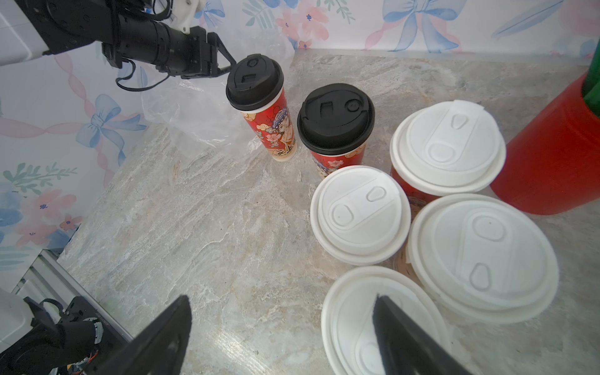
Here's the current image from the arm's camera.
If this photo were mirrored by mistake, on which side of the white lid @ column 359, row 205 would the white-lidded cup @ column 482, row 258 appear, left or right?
Left.

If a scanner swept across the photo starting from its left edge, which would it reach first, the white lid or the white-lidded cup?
The white lid.

